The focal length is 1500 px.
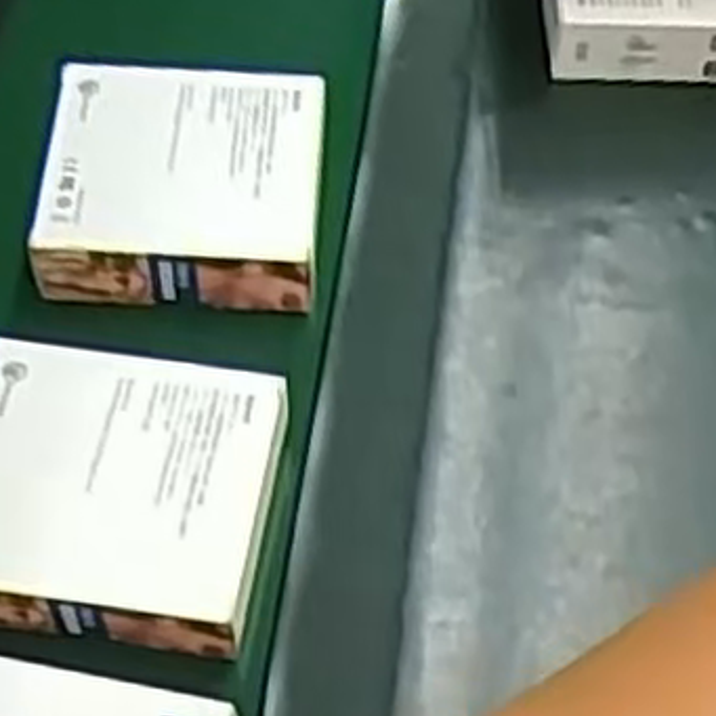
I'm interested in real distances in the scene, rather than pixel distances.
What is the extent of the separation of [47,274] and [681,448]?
22.6 centimetres

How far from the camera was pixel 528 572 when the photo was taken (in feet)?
1.555

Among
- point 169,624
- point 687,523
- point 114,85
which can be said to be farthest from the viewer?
point 114,85

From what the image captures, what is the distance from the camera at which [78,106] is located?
55.5 centimetres

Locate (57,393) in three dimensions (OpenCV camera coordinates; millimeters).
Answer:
(-95, 12, 482)

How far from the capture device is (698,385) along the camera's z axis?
520mm

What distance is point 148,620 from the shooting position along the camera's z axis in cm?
44.3

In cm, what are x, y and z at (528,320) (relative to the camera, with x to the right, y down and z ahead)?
(6.0, -1.3, 53.1)

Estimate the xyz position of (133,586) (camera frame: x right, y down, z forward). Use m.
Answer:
(-0.067, 0.068, 0.443)

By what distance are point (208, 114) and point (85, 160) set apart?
0.048m

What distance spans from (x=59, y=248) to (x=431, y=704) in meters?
0.202

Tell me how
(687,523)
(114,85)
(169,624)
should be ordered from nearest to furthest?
(169,624)
(687,523)
(114,85)

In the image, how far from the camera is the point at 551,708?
313mm

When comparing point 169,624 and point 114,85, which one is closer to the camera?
point 169,624

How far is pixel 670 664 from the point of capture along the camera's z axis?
12.07 inches

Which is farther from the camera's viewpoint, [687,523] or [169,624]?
[687,523]

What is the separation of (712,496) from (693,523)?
1.2cm

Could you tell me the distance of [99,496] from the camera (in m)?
0.460

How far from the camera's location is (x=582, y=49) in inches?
23.56

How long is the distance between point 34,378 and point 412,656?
149 millimetres

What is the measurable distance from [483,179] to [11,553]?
236 mm

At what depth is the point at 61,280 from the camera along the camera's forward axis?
53.1 centimetres
